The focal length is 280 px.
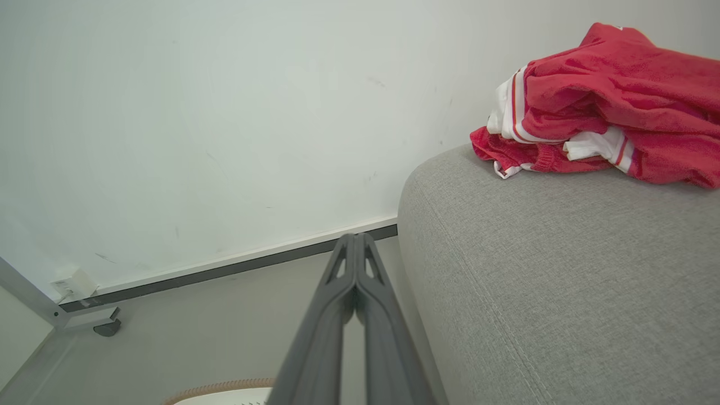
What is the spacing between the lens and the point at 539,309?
212mm

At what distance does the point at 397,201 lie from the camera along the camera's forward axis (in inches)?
30.96

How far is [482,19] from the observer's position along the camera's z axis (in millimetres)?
550

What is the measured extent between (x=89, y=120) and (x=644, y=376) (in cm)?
95.8

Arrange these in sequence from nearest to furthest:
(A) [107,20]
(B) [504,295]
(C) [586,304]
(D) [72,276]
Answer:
(C) [586,304], (B) [504,295], (A) [107,20], (D) [72,276]

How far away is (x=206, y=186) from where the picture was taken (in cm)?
71.3

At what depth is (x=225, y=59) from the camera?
55.8cm

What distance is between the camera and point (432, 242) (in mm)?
342

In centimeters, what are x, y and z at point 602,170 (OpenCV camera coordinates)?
(25.2, -5.6, 27.7)

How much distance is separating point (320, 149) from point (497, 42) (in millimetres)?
454

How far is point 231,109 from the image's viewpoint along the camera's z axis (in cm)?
61.4

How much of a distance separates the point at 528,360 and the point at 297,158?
0.626m

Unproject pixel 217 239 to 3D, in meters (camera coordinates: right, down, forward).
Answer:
(-0.419, 0.046, 0.811)

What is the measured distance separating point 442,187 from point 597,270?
8.01 inches

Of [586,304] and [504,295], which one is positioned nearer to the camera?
[586,304]

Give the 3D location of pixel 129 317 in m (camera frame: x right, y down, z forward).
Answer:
(-0.718, 0.291, 0.836)

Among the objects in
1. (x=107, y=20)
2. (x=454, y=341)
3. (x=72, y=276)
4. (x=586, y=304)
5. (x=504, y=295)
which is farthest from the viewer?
(x=72, y=276)

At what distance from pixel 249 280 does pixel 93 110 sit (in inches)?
22.07

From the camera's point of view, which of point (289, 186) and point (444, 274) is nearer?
point (444, 274)

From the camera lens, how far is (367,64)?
23.01 inches

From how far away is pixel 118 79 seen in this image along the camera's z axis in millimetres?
559

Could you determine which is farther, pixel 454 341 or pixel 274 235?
pixel 274 235

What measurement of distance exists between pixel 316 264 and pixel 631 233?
0.720 m
